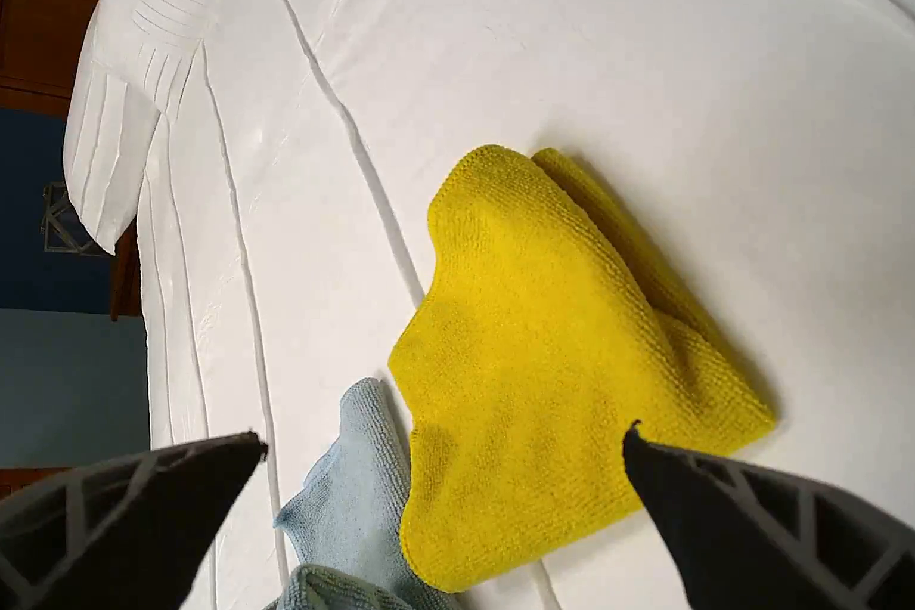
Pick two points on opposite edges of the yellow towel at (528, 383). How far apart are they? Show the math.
True span ≈ 13.1 cm
Edges: (428, 215), (611, 523)
Span in the image = √((611 − 428)² + (523 − 215)²) = 358 px
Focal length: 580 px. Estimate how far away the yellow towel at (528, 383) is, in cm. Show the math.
Depth = focal length × true span ÷ span in the image = 580 × 13.1 ÷ 358 = 21.2 cm
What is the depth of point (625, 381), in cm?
17.2
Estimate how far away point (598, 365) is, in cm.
18.2
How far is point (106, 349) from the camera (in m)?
2.57
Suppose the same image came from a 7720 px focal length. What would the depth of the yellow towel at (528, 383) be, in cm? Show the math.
Depth = focal length × true span ÷ span in the image = 7720 × 13.1 ÷ 358 = 282.5 cm
